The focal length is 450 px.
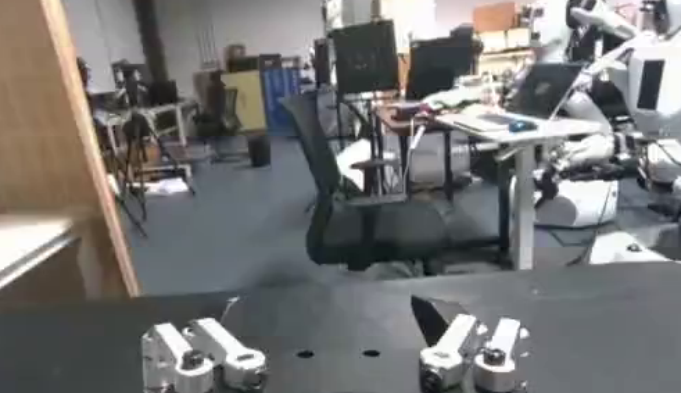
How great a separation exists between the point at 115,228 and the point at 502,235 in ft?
6.810

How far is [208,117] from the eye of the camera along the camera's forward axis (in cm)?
719.1

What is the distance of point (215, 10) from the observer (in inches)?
278.12

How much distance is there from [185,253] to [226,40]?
5.033m

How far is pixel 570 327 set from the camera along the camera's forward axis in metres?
0.514

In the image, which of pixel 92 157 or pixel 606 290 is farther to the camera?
pixel 92 157

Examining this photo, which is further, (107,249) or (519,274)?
(107,249)

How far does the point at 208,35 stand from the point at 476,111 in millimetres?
6167

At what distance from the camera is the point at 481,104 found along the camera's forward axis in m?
2.234

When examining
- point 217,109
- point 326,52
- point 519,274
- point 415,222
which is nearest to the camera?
point 519,274

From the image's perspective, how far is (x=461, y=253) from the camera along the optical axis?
265.5 centimetres

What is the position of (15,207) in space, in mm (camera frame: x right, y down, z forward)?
(-1106, 38, 1448)

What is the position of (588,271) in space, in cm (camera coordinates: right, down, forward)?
(33.3, 10.1, 62.9)

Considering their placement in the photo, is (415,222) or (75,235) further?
(415,222)

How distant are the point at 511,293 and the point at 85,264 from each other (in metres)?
1.177

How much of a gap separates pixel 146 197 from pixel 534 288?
4.673 metres

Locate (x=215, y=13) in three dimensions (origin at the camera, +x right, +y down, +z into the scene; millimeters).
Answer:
(-2002, -2922, 7079)

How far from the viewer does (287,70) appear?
283.60 inches

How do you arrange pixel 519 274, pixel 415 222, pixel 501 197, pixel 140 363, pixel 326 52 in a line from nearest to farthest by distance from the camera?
pixel 140 363, pixel 519 274, pixel 415 222, pixel 501 197, pixel 326 52

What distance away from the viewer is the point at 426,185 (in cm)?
371.5

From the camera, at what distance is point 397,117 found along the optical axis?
8.255ft

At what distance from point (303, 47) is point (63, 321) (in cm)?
704.4

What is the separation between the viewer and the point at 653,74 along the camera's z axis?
65.26 inches
